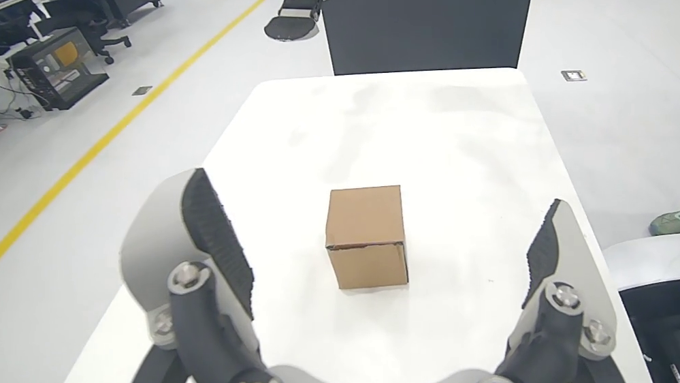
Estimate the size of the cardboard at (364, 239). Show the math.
Physical span ≈ 11.1 cm
Endpoints: (361, 188), (368, 286)
Span in the image = √((368 - 361)² + (286 - 188)²) = 98 px
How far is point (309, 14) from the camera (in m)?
0.373
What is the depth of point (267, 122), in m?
0.645
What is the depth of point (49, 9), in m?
2.772
